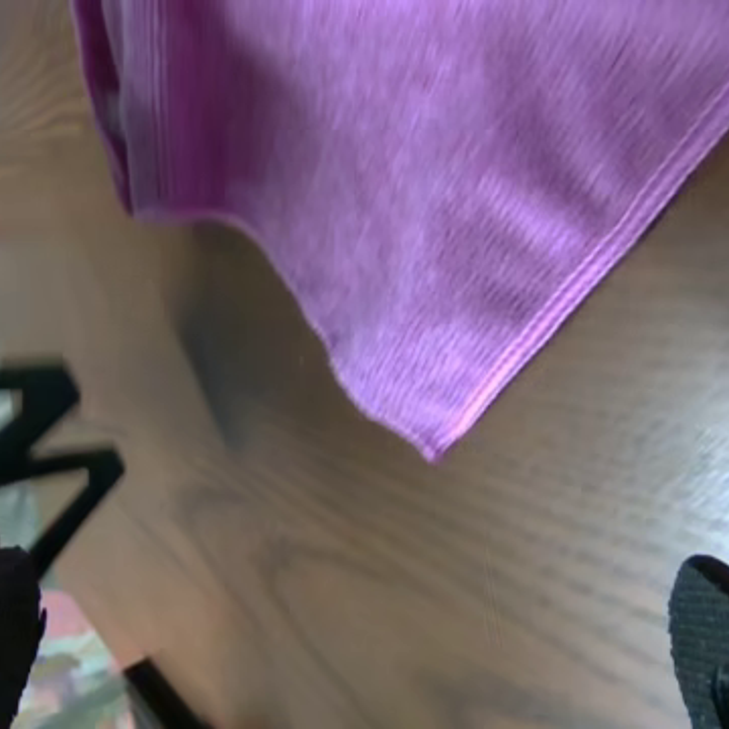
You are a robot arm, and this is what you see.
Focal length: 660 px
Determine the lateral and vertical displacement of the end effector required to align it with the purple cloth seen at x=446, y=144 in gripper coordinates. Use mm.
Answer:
right: 23, then up: 53
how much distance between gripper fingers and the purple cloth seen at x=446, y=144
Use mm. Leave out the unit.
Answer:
107
